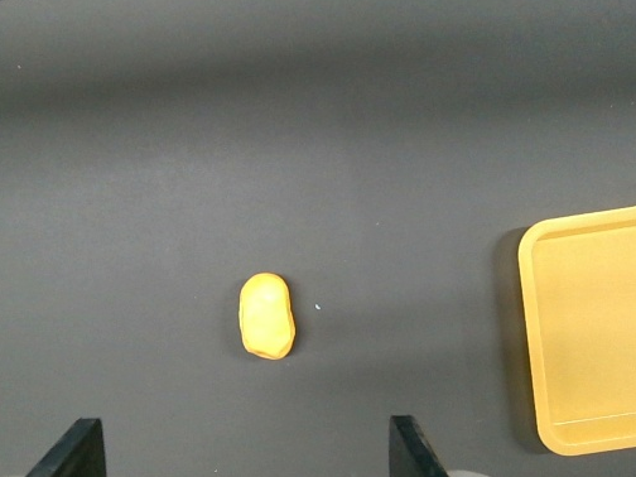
A gripper closing on the potato located at (266,316) needs an opening of about 57mm.
From the lens, the potato located at (266,316) is about 507mm away.
The maximum extent of the potato located at (266,316) is roughly 92mm.
